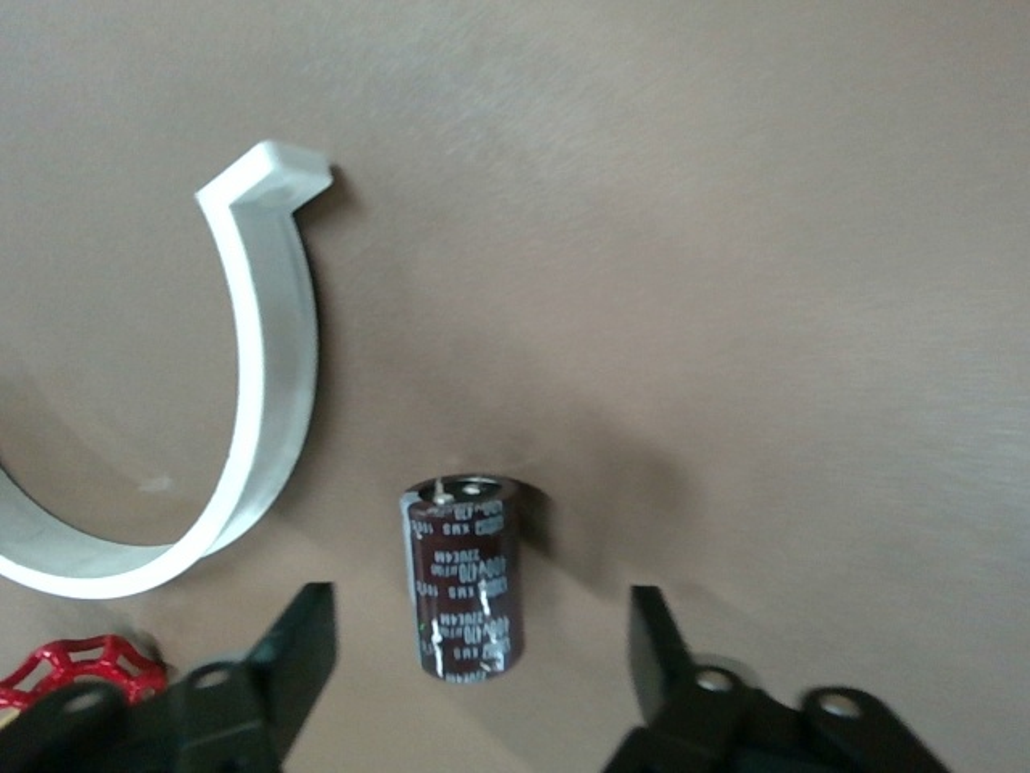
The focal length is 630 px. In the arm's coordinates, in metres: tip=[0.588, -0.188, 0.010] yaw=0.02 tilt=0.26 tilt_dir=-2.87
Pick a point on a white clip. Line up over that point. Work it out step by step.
White clip: at (243, 419)
Spot straight below the gripper: (480, 629)
Error right in the picture ≈ -0.061 m
Error up in the picture ≈ 0.056 m
Picture right, in the arm's axes = (cos(yaw), sin(yaw)) = (cos(0.02), sin(0.02)) = (1.000, 0.020)
Picture up, in the arm's axes = (-sin(yaw), cos(yaw)) = (-0.020, 1.000)
Move = error right × picture right + error up × picture up = -0.061 × (1.000, 0.020) + 0.056 × (-0.020, 1.000) = (-0.062, 0.055) m
Target = tip + move = (0.588, -0.188) + (-0.062, 0.055) = (0.526, -0.133) m
Length of the move = √((-0.062)² + 0.055²) = 0.083 m
Lined up already (within 0.02 m)? 0.083 ≥ 0.02, so no
